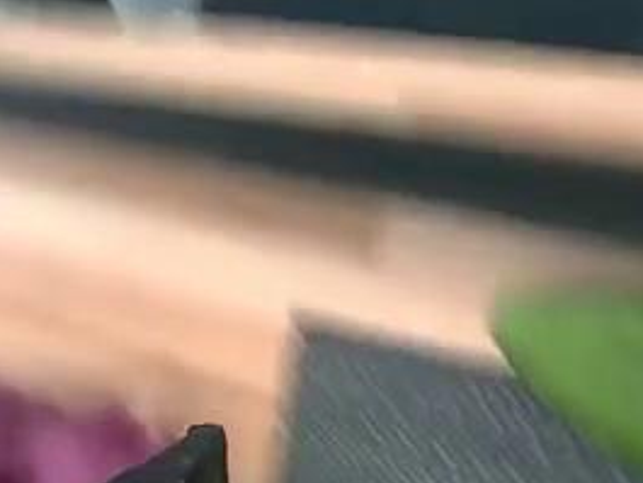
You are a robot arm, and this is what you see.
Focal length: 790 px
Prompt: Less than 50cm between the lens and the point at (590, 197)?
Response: yes

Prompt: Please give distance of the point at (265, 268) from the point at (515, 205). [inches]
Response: I get 3.5in.

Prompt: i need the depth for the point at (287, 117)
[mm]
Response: Depth: 254mm.

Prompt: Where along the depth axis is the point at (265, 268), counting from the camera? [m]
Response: It's 0.261m away.

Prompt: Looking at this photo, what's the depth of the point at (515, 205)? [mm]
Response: The point at (515, 205) sits about 207mm away.

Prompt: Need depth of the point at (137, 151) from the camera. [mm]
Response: The point at (137, 151) sits about 296mm away.

